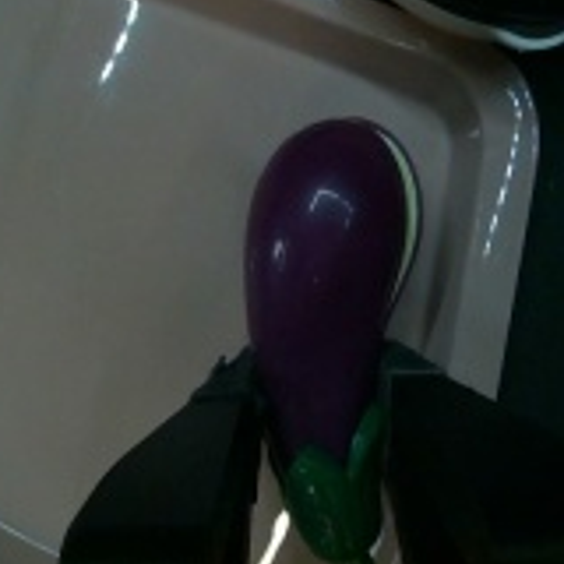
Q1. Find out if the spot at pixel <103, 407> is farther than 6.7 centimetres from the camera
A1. Yes

